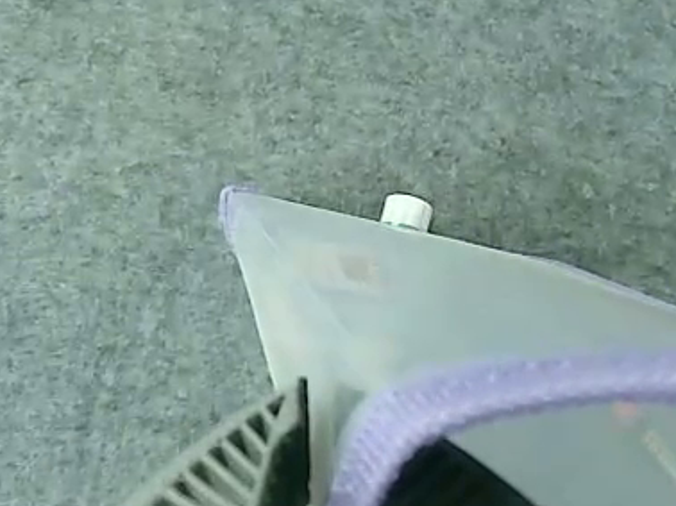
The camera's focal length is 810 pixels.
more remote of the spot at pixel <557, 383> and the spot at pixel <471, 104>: spot at pixel <471, 104>
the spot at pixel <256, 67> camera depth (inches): 14
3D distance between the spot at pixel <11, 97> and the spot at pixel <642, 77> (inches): 11
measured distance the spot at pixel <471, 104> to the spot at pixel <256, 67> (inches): 4
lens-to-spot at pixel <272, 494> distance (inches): 4
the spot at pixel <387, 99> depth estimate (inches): 14
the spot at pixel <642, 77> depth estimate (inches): 14
